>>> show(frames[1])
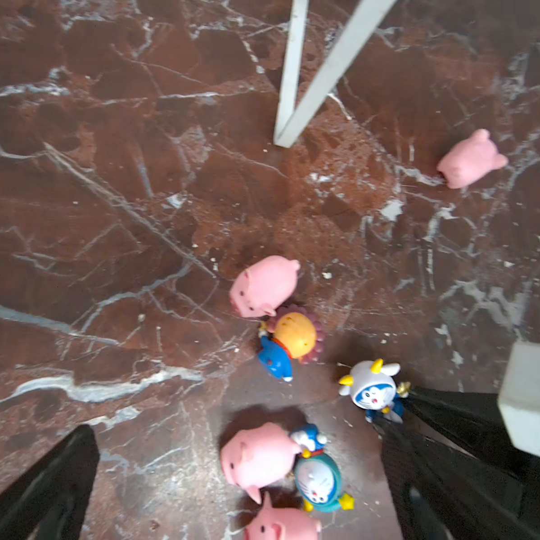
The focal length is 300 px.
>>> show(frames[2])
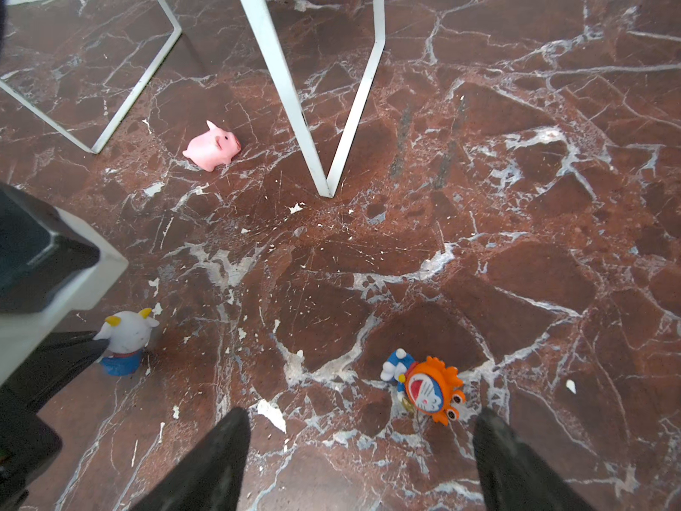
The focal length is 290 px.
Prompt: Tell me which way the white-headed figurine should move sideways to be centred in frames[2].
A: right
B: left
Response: A: right

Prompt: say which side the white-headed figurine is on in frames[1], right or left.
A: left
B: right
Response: B: right

